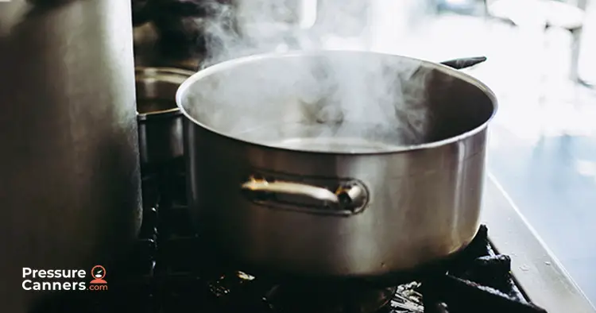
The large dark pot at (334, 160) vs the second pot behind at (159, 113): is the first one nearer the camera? Yes
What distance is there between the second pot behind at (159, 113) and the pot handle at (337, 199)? distance from the second pot behind at (159, 113) to the pot handle at (337, 199) is roughly 349mm
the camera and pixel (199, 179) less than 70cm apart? No
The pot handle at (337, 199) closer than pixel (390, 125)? Yes
